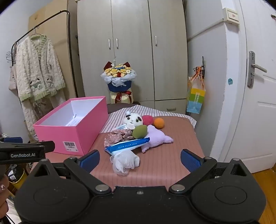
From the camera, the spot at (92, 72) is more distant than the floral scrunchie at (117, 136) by 719 millimeters.
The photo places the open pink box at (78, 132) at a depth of 329 millimeters.
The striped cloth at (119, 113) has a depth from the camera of 622 millimeters.
